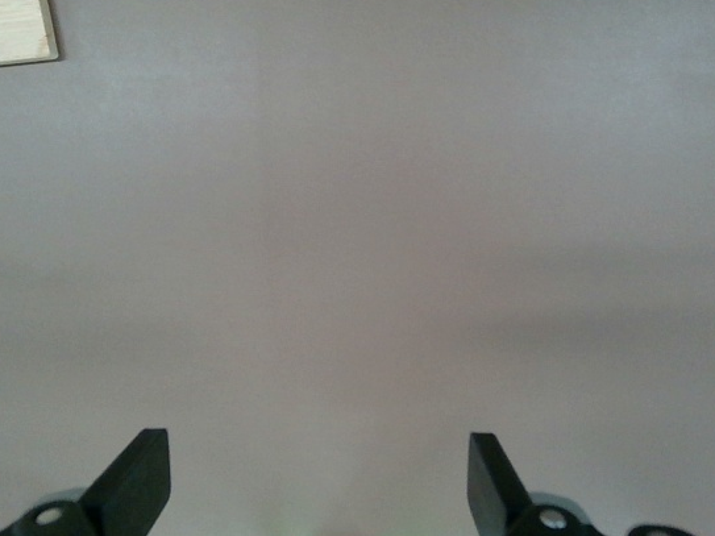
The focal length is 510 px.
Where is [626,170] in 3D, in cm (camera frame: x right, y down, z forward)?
(30.9, -11.2, 58.0)

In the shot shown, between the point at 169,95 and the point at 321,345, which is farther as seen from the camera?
the point at 321,345

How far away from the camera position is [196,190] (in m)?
0.59

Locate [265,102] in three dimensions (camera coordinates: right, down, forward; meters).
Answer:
(-0.104, -0.187, 0.568)

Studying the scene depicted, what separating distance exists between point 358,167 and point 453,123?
0.387 feet

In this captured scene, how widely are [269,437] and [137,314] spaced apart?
0.23 m

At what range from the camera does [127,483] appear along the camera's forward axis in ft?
0.41

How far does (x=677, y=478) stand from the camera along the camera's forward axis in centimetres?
67.9

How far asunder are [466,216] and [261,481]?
0.44 meters

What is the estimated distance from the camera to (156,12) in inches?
21.47

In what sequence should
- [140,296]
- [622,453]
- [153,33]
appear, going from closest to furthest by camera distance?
[153,33], [140,296], [622,453]

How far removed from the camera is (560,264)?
609 mm

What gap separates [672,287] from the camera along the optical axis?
61.4cm

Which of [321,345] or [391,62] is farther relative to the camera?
[321,345]

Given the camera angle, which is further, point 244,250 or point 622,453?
point 622,453

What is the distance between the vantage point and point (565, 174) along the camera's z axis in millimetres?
582

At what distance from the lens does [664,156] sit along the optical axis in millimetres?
575

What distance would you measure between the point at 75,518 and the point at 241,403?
570 mm

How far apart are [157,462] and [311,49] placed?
504 millimetres

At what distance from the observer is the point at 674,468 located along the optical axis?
675mm

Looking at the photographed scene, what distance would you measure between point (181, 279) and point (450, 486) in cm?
44.5

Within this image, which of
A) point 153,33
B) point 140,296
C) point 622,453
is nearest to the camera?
point 153,33

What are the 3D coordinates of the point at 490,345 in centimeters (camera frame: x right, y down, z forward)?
(16.5, 9.6, 63.6)
